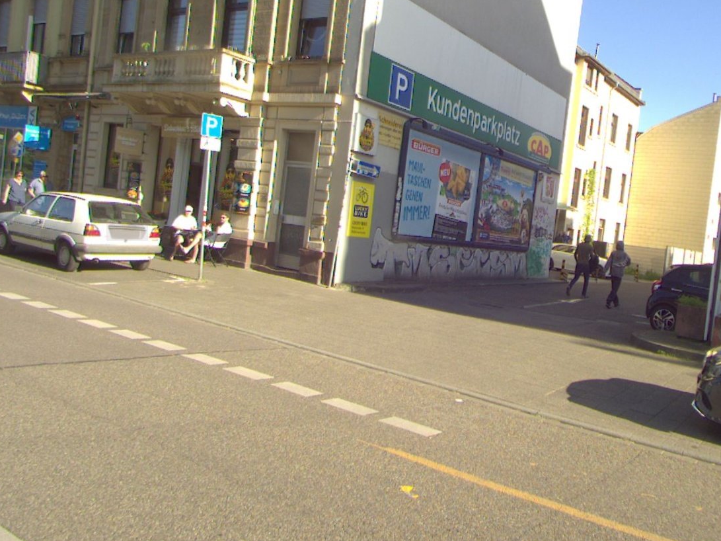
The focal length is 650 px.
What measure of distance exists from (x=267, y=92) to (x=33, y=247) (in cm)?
590

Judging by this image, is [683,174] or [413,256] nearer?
[413,256]

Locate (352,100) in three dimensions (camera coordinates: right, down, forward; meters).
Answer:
(-0.14, -3.62, 14.63)

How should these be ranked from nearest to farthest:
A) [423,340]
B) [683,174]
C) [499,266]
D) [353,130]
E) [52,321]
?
[52,321] < [423,340] < [353,130] < [499,266] < [683,174]

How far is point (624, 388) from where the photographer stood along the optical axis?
7858mm

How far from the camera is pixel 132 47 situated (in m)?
19.9

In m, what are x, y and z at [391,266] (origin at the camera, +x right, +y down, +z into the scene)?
(0.80, -0.11, 16.31)

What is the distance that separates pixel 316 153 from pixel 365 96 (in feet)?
5.51

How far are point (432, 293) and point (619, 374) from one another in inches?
299

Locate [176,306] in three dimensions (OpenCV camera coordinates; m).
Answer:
(-2.89, 0.55, 11.18)

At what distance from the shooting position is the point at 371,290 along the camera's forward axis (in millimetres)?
14899

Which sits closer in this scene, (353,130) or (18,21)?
(353,130)

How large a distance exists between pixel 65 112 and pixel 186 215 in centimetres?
649

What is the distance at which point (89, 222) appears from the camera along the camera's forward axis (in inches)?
516

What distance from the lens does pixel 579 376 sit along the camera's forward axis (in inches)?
329

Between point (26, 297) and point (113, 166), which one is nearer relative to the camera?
point (26, 297)

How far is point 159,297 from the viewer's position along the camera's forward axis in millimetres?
11810

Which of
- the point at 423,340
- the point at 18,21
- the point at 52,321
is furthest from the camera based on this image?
the point at 18,21

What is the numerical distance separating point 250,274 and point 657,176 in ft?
121

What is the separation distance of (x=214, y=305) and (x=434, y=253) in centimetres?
777

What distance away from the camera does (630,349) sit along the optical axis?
34.3ft

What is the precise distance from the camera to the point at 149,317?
9831 mm

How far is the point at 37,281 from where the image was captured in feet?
39.8
